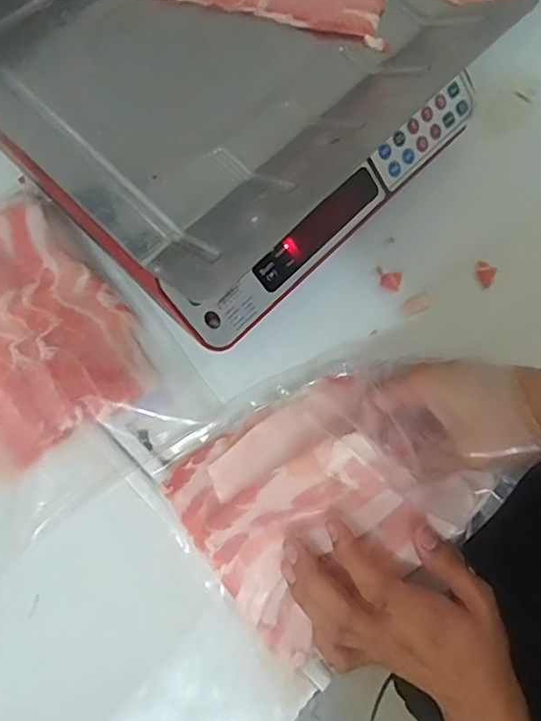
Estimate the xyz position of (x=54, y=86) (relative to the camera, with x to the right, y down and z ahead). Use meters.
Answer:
(-0.173, -0.220, 0.436)

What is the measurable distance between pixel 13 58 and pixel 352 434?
39.7cm

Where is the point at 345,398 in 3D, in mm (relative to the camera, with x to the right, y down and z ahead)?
(56, 28, 407)

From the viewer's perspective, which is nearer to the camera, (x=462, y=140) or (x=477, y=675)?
(x=477, y=675)

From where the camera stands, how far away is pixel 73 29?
448 millimetres

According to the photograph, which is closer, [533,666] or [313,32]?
[313,32]

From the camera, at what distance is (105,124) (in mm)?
432

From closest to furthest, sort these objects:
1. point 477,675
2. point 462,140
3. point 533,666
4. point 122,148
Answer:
point 477,675 < point 122,148 < point 462,140 < point 533,666

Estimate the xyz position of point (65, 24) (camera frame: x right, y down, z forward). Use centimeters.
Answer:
(-17.0, -27.9, 45.0)

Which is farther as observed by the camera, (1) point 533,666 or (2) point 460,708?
(1) point 533,666

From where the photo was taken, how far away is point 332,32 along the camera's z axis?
44.1cm

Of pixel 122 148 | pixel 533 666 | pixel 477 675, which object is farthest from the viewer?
pixel 533 666

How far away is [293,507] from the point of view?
0.40m

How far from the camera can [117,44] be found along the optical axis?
45.0 centimetres

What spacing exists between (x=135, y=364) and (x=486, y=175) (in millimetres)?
363

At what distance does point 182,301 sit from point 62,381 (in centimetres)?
11.7

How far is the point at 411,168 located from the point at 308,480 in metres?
0.29

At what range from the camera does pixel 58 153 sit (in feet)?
1.35

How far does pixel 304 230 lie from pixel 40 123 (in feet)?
0.72

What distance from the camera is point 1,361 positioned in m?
0.44

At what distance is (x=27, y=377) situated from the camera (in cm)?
43.8

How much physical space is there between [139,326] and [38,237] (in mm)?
121

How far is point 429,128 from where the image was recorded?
19.06 inches
